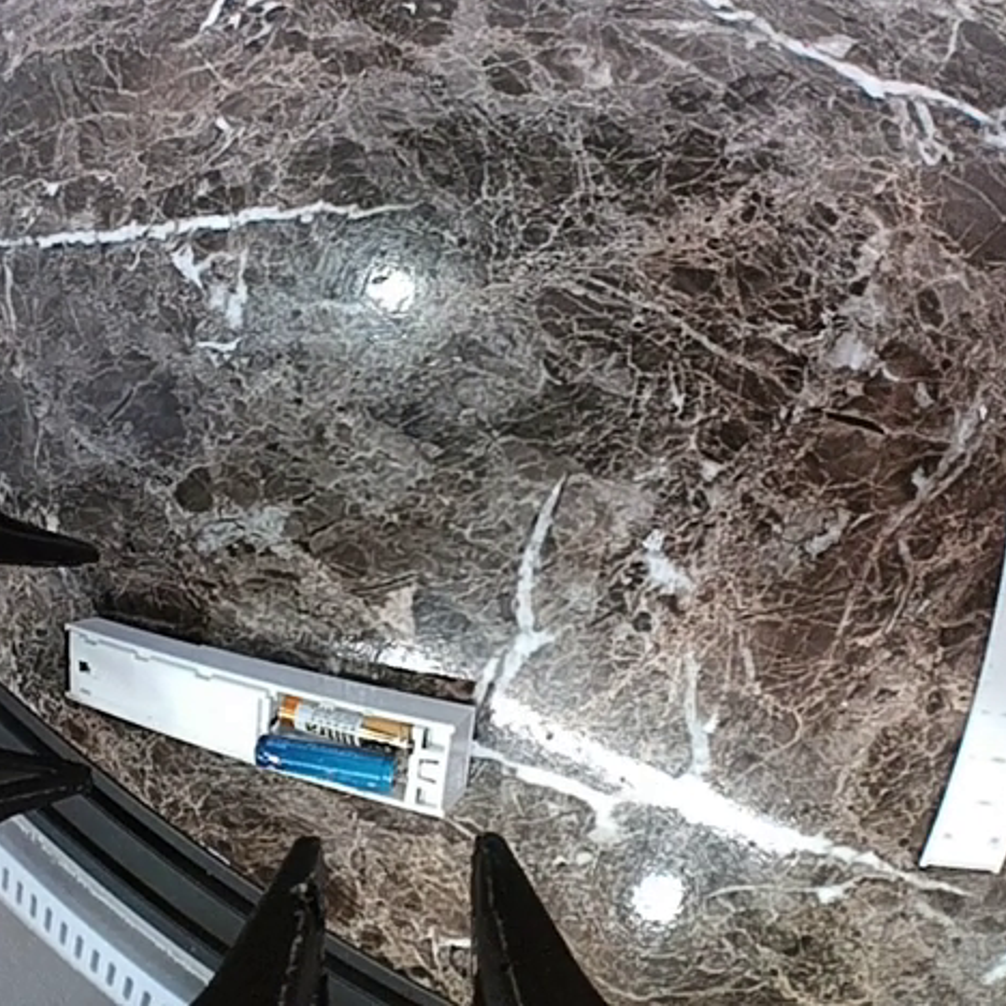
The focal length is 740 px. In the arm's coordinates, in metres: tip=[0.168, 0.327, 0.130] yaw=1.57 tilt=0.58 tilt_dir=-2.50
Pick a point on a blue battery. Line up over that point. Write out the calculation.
Blue battery: pixel (321, 759)
Going straight down, the gripper lands at: (550, 673)
Gap right in the image ≈ -0.063 m
Gap up in the image ≈ -0.026 m
Image right, in the arm's axes = (cos(yaw), sin(yaw)) = (cos(1.57), sin(1.57)) = (0.001, 1.000)
Image up, in the arm's axes = (-sin(yaw), cos(yaw)) = (-1.000, 0.001)
Move = gap right · image right + gap up · image up = -0.063 · (0.001, 1.000) + (-0.026) · (-1.000, 0.001) = (0.026, -0.063) m
New position = tip + move = (0.168, 0.327) + (0.026, -0.063) = (0.194, 0.264) m
Length of the move = √(0.026² + (-0.063)²) = 0.068 m
Lined up before the move (within 0.02 m)? 0.068 ≥ 0.02, so no
